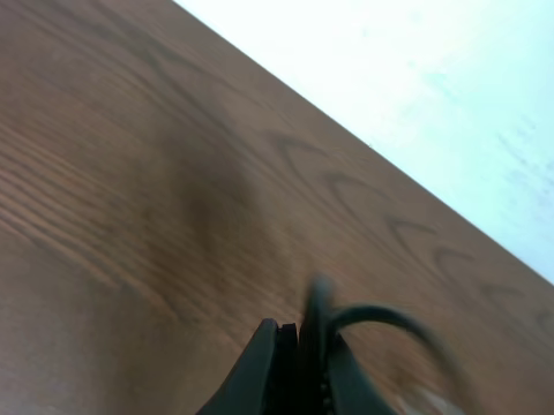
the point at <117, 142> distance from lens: 39 cm.
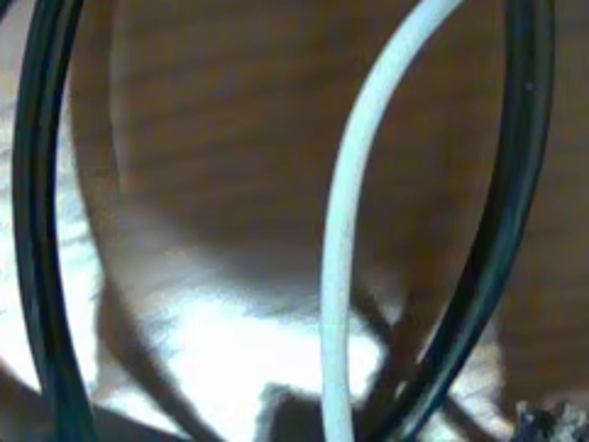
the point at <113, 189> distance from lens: 10 cm.
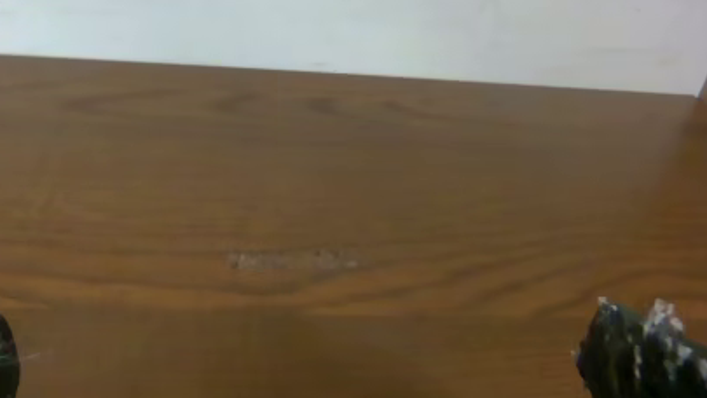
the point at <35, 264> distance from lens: 32 cm.
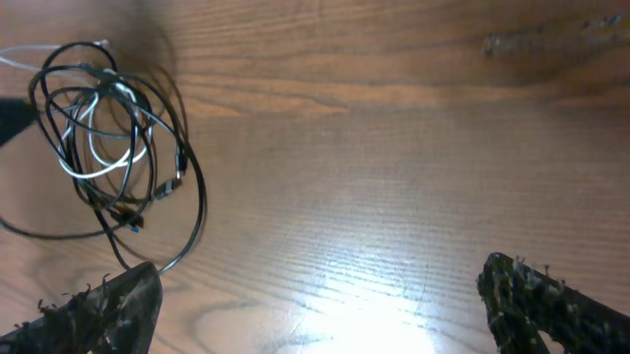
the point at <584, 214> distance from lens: 20 cm.
